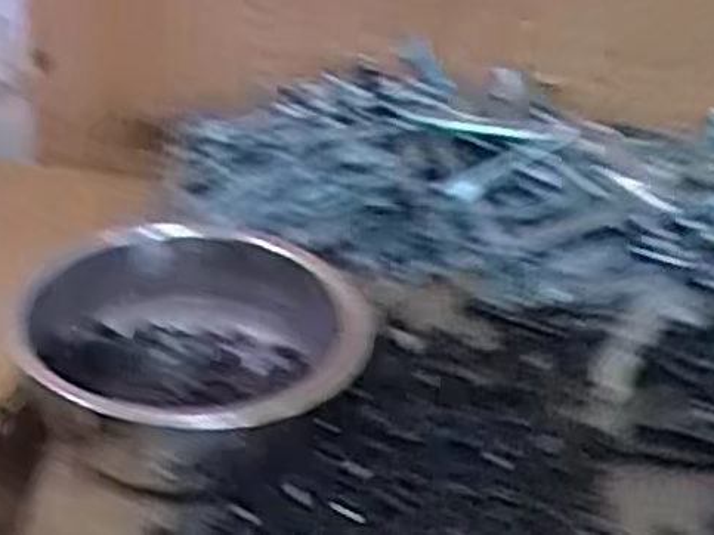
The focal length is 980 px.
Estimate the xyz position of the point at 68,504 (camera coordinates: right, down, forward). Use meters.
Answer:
(-0.132, 0.108, 0.442)

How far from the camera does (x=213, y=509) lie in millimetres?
448

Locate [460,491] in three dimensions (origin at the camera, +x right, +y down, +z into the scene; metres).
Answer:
(0.049, 0.105, 0.463)

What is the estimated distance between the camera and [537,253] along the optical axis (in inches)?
27.32

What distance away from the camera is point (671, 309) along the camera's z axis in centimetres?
63.6

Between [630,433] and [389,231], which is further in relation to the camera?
[389,231]

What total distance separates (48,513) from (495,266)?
1.204ft

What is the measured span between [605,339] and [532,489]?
16.5 centimetres

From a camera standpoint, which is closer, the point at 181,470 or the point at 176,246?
the point at 181,470

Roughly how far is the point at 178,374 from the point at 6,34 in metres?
0.430

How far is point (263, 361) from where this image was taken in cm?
54.6

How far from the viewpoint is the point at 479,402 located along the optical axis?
51.7cm

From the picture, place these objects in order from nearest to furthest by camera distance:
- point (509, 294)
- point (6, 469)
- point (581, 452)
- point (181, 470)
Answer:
point (181, 470), point (581, 452), point (6, 469), point (509, 294)

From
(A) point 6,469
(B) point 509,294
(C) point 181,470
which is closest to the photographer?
(C) point 181,470

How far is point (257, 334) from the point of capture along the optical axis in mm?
556

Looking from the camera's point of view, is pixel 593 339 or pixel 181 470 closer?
pixel 181 470

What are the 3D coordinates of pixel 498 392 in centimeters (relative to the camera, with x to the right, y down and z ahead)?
(7.5, 6.7, 52.5)

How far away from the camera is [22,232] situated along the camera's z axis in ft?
2.550

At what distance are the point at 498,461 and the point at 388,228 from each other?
24.0 cm

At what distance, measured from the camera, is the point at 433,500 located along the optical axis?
1.503ft

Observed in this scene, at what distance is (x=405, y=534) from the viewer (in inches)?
17.28

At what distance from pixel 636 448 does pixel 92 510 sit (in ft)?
0.948

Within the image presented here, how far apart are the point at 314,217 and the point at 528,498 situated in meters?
0.275
